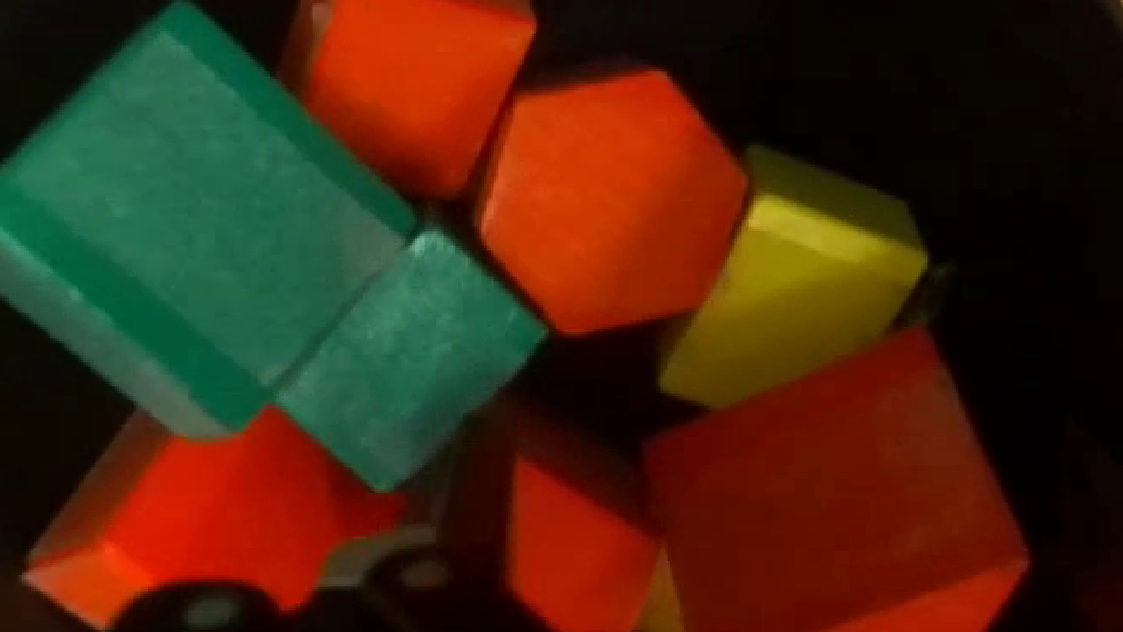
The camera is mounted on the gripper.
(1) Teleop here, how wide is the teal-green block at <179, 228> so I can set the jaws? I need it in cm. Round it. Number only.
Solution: 4
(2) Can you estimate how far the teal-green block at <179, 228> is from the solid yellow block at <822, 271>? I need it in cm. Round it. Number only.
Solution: 9
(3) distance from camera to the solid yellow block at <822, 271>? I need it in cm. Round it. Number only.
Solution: 18
